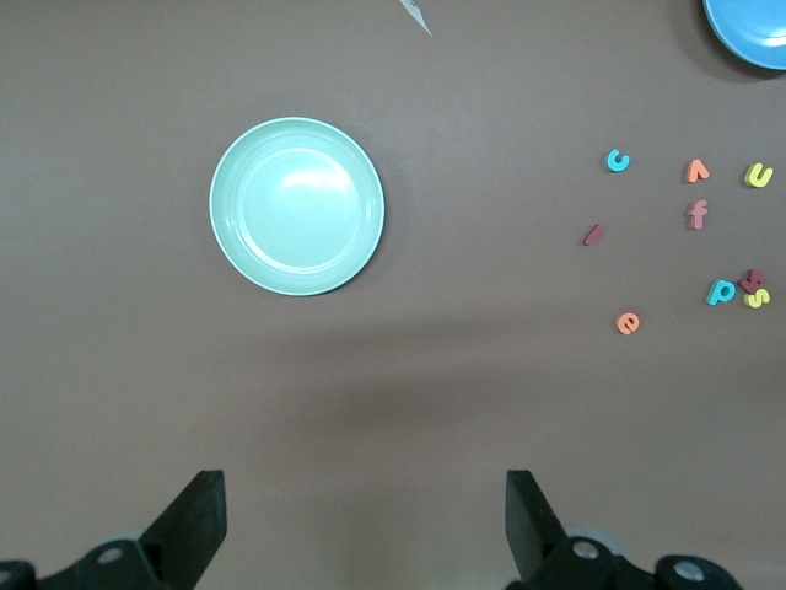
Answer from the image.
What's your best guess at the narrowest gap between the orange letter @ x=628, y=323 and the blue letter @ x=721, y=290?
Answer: 83 mm
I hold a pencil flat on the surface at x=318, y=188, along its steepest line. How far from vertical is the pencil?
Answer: 89°
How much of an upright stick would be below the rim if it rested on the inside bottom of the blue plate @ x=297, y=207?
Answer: 17 mm
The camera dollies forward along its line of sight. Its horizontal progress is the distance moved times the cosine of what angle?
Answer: 81°
